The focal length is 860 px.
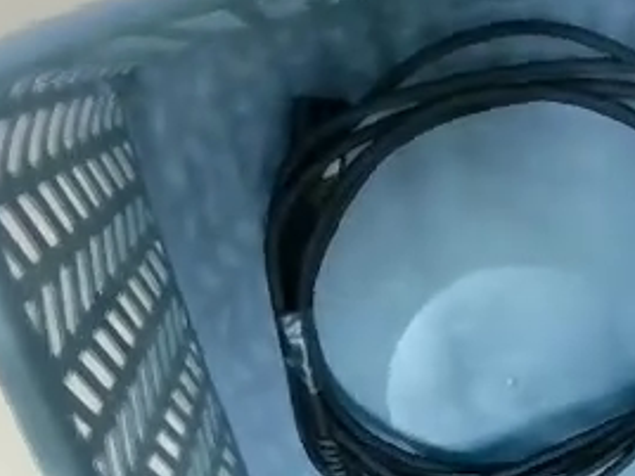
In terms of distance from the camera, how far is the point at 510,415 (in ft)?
0.98

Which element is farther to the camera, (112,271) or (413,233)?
(413,233)

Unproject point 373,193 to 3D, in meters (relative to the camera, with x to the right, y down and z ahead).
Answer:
(0.018, -0.015, 0.275)

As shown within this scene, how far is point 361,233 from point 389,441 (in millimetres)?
78

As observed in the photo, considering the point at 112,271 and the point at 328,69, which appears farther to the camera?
the point at 328,69

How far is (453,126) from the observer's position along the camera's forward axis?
0.883 ft

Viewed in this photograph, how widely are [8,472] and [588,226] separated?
0.757ft

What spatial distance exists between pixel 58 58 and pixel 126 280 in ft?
0.32

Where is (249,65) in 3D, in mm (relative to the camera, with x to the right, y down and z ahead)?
(-21, -54, 262)

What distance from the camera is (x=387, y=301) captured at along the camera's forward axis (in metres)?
0.29

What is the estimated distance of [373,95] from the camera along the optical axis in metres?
0.26

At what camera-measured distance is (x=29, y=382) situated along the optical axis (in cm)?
15.8

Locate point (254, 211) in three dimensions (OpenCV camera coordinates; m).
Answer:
(-0.020, -0.009, 0.275)

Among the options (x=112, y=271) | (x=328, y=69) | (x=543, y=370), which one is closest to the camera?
(x=112, y=271)

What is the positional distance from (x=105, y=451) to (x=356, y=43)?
0.14 m

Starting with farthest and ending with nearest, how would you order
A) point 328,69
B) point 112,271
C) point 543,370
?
point 543,370 → point 328,69 → point 112,271

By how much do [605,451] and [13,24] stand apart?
9.92 inches

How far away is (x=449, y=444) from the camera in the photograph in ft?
0.99

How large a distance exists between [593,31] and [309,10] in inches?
3.50

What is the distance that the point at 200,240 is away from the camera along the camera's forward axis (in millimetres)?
277

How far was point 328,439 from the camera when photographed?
288mm

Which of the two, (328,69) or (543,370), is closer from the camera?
(328,69)

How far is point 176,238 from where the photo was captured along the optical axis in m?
0.28
